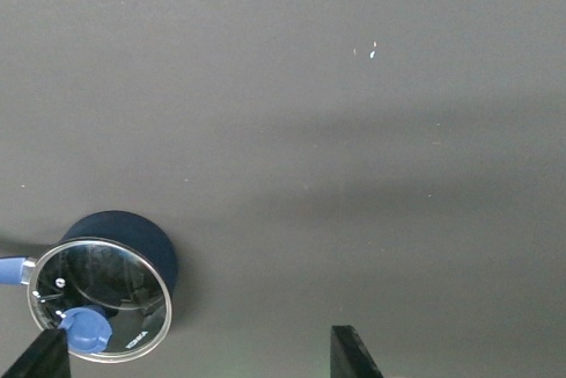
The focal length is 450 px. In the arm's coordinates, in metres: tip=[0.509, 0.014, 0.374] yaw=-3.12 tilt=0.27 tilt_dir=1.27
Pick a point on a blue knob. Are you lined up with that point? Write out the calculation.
Blue knob: pixel (88, 329)
Going straight down, the gripper lands at: (248, 128)
Offset right in the image ≈ -0.184 m
Offset up in the image ≈ -0.218 m
Image right, in the arm's axes = (cos(yaw), sin(yaw)) = (cos(-3.12), sin(-3.12)) = (-1.000, -0.022)
Image up, in the arm's axes = (-sin(yaw), cos(yaw)) = (0.022, -1.000)
Move = offset right × image right + offset up × image up = -0.184 × (-1.000, -0.022) + (-0.218) × (0.022, -1.000) = (0.179, 0.222) m
Goal = tip + move = (0.509, 0.014) + (0.179, 0.222) = (0.688, 0.236) m
Length of the move = √(0.179² + 0.222²) = 0.285 m
Lined up (within 0.02 m)? 0.285 ≥ 0.02, so no
